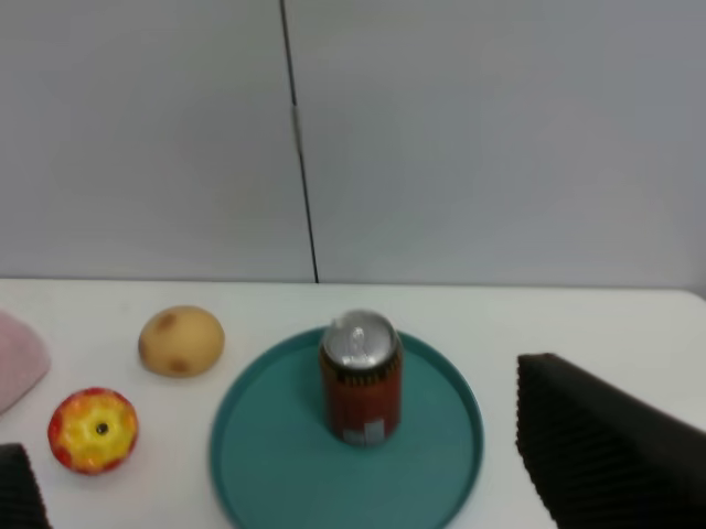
Prompt: Let me know the depth of the tray seen at 255,453. In cm, please. Number only.
Response: 52.1

Prompt: Which one's nearer, the point at 102,314 or the point at 363,125?
Response: point at 363,125

Prompt: From where the camera sits, does the point at 34,362 lie nearer than the point at 565,147? Yes or no?
Response: No.

Prompt: the depth at the point at 464,196 in cm? Number only.
Response: 56.7

